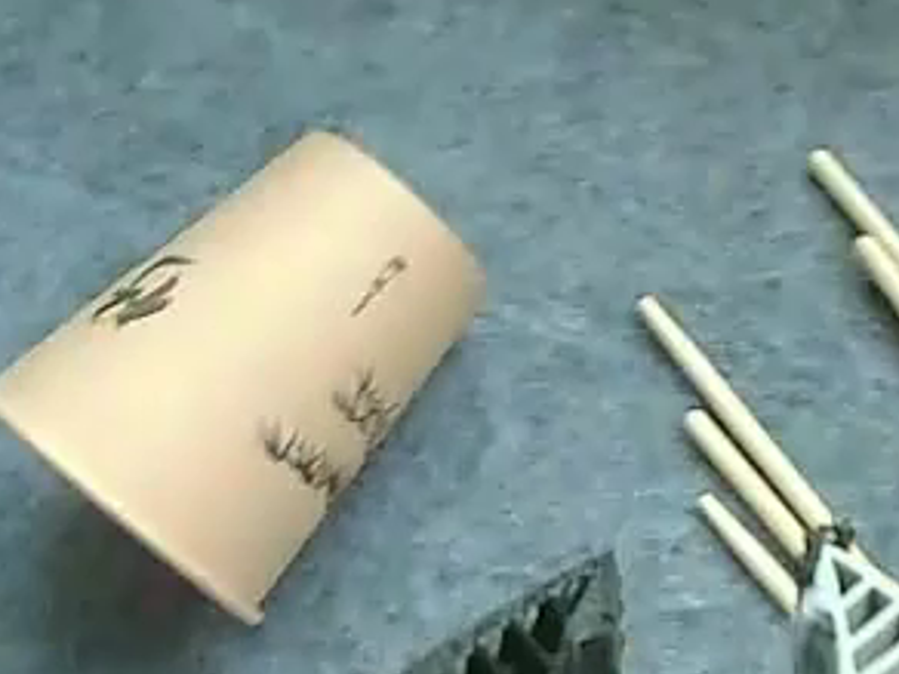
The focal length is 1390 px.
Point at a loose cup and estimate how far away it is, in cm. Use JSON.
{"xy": [241, 364], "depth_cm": 26.3}
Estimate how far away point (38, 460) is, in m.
0.32
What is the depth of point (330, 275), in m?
0.27
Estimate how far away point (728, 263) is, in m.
0.33
